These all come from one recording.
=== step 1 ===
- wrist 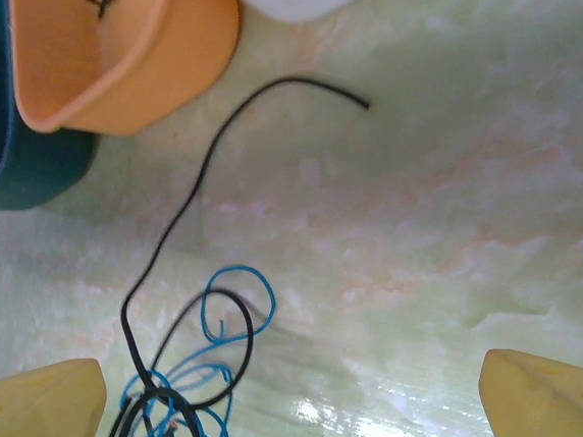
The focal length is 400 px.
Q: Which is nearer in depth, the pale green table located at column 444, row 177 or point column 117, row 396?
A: the pale green table located at column 444, row 177
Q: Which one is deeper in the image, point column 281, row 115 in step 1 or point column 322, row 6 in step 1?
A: point column 281, row 115 in step 1
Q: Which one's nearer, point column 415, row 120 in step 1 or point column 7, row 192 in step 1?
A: point column 415, row 120 in step 1
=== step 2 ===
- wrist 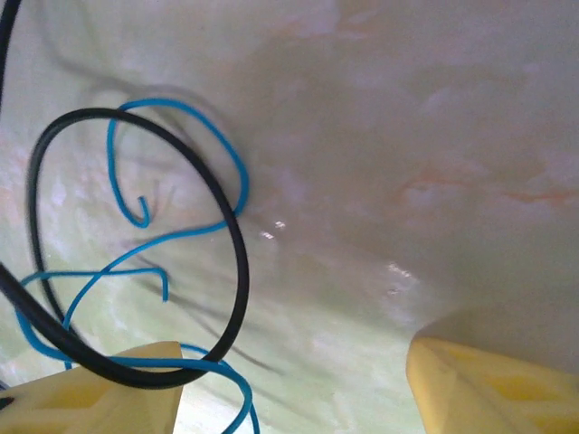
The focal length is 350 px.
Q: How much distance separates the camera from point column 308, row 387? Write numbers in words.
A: five inches
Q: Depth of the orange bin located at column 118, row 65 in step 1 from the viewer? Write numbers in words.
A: eight inches
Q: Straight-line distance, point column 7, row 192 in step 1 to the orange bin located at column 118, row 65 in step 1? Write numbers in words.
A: seven inches
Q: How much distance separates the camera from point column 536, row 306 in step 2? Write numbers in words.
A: three inches
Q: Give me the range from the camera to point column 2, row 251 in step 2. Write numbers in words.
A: seven inches
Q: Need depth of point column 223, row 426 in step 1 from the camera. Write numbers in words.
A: nine inches
